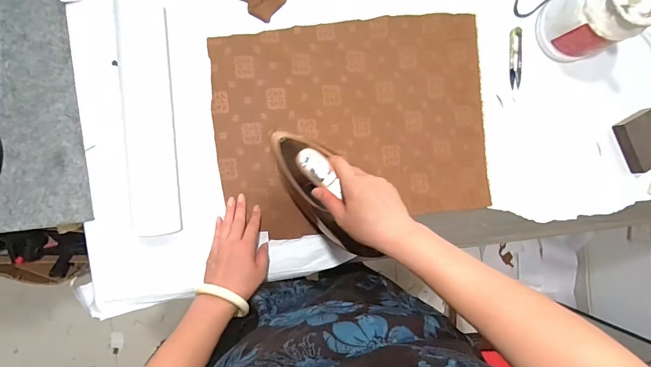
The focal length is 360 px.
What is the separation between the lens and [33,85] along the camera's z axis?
55.1 cm

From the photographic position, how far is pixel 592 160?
2.343 feet

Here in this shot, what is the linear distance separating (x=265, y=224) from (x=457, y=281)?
1.133 feet

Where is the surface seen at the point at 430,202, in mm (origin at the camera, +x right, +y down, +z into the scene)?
(192, 35, 653)

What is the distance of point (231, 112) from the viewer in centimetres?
60.2

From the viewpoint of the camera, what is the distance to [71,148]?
570 mm

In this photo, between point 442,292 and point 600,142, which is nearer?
point 442,292

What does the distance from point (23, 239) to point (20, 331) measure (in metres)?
0.55

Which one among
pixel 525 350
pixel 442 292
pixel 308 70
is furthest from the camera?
pixel 308 70

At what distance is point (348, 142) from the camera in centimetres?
62.8

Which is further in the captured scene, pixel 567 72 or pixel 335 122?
pixel 567 72

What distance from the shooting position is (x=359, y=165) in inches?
24.90

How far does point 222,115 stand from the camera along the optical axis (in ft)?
1.97

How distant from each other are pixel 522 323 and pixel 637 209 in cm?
61.8

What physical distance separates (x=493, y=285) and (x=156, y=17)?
601mm

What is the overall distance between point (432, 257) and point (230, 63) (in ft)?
1.46

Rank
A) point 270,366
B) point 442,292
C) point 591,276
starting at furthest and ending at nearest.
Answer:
point 591,276 → point 442,292 → point 270,366

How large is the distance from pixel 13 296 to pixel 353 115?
1.43 metres

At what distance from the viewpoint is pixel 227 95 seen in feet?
1.97

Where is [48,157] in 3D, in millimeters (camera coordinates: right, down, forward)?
(-437, -41, 561)

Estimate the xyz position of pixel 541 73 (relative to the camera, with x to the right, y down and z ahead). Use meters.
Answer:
(0.412, -0.211, 0.693)

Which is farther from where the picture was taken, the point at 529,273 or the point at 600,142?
the point at 529,273

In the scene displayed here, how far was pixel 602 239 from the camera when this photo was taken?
1.51m
